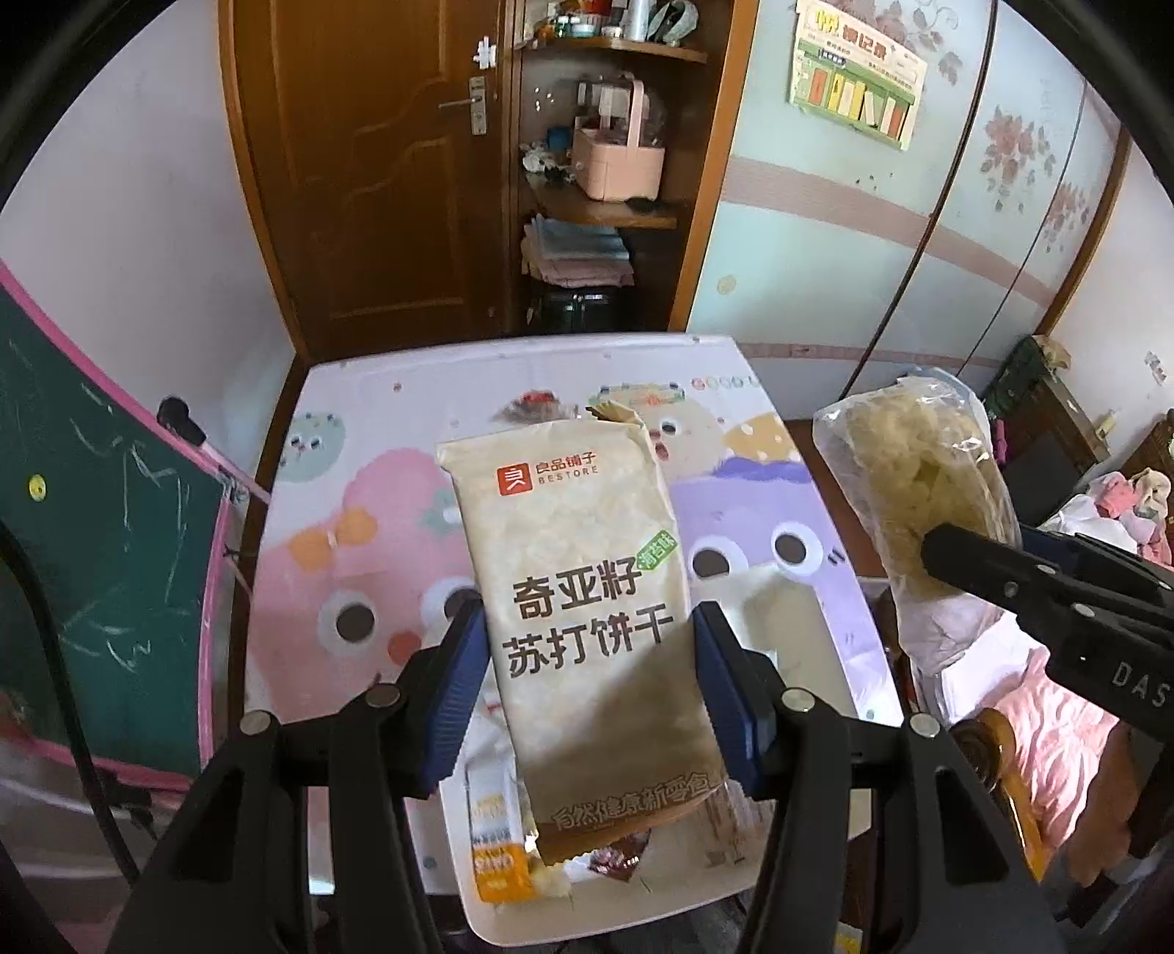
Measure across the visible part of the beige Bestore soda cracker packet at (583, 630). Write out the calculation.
True span ≈ 5.2 cm
Opposite edges: (492, 654), (688, 604)
Span in pixels = sqrt((688 - 492)^2 + (654 - 604)^2) = 202 px
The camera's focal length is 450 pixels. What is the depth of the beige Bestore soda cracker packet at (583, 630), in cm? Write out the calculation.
Depth = focal length * true span / span in pixels = 450 * 5.2 / 202 = 11.6 cm
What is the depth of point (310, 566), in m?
0.405
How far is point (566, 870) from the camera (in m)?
0.271
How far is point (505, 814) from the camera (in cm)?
25.6
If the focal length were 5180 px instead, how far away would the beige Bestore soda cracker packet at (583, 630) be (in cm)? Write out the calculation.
Depth = focal length * true span / span in pixels = 5180 * 5.2 / 202 = 133.3 cm
